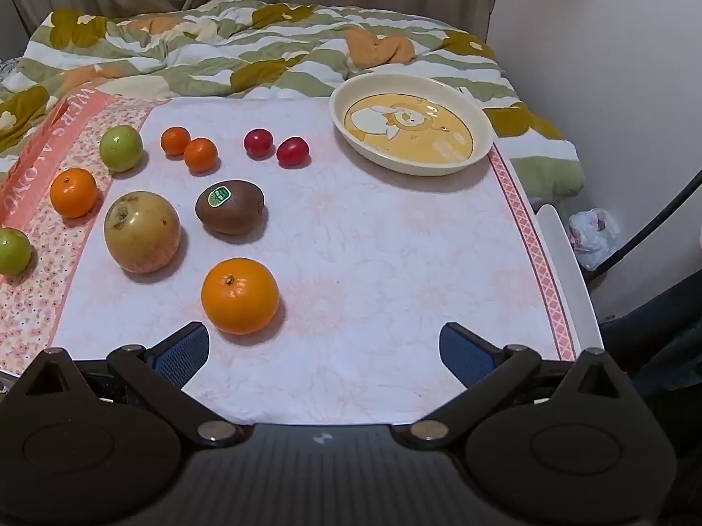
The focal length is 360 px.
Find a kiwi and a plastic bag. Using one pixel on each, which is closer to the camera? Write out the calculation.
Kiwi: at (231, 207), depth ≈ 30.2 cm
Plastic bag: at (592, 229), depth ≈ 68.5 cm
Depths: 30.2 < 68.5
Closer to the camera: kiwi
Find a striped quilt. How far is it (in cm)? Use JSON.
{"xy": [236, 45], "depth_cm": 96.0}
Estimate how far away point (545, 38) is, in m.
0.83
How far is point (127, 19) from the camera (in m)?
1.09
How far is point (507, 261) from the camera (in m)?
0.32
